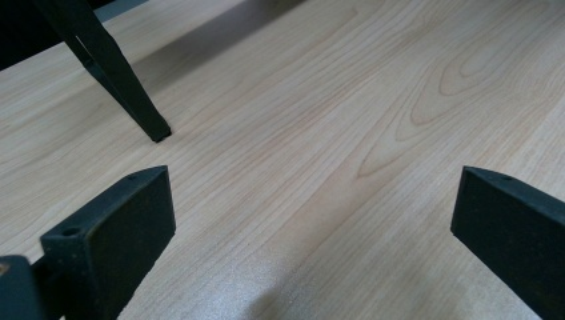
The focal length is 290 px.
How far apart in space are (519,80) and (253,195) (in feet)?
0.569

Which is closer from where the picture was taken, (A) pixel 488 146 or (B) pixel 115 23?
(A) pixel 488 146

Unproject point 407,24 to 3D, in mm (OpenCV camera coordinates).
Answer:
(109, -117, 248)

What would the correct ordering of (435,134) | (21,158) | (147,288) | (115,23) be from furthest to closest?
(115,23) > (21,158) > (435,134) > (147,288)

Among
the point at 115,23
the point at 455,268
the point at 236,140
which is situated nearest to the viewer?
the point at 455,268

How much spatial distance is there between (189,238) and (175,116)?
4.51 inches

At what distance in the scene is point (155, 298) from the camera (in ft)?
0.417

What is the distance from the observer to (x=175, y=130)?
0.213 metres

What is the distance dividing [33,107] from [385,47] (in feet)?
1.158

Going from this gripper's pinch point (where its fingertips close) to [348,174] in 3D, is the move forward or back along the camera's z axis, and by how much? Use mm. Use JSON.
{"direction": "forward", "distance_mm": 39}

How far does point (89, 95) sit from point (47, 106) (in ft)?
0.164

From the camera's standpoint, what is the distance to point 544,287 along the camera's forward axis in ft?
0.201

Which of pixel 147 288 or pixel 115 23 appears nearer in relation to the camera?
pixel 147 288

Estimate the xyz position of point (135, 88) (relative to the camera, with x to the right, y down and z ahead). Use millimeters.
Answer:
(-88, -43, 174)

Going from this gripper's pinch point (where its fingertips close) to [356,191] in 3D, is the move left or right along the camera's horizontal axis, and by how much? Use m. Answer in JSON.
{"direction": "right", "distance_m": 0.027}

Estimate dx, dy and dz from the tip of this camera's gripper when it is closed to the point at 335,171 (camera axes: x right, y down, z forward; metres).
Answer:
(0.018, -0.001, 0.042)

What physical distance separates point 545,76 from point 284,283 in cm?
19.3

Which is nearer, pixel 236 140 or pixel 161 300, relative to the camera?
pixel 161 300

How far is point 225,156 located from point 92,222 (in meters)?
0.122

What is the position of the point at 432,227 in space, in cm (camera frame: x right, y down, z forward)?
(6.5, 2.9, 12.3)

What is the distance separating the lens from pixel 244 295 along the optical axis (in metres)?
0.120

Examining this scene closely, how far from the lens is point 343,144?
16.7 cm

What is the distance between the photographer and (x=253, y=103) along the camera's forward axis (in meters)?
0.214

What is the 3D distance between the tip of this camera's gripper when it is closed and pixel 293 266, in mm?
41

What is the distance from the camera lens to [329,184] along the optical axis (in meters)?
0.149

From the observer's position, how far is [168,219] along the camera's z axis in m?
0.090

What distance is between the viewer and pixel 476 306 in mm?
100
